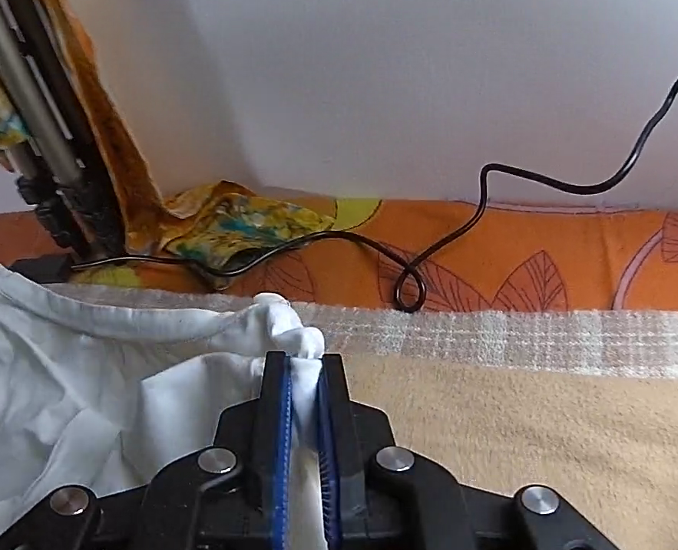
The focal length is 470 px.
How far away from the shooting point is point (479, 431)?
0.551ft

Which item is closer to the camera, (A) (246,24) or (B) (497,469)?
(B) (497,469)

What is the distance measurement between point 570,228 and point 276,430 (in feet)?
0.749

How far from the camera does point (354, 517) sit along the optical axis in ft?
0.226

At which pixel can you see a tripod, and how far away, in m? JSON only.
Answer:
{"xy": [15, 69], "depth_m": 0.196}

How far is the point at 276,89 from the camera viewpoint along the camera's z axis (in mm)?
271

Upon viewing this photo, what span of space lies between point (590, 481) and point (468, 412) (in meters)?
0.057

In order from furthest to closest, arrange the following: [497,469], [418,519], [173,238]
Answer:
[173,238] > [497,469] > [418,519]

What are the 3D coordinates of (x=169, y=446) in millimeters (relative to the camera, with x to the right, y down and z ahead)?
(-51, 53, 132)

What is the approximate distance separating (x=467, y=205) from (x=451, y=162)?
29 mm

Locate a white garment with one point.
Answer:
(78, 400)

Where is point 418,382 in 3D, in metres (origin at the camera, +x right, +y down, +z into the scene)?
(0.033, 0.044, 0.189)

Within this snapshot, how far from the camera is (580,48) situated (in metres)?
0.211

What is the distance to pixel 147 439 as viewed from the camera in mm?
135

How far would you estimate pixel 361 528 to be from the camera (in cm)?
6.7

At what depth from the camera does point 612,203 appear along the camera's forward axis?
0.256 metres

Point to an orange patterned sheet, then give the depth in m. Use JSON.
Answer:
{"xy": [562, 261], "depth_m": 0.237}

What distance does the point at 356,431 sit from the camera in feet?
0.297

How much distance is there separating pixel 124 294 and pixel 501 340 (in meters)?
0.212

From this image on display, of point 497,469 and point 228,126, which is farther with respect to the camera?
point 228,126

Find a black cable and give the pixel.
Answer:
(483, 199)
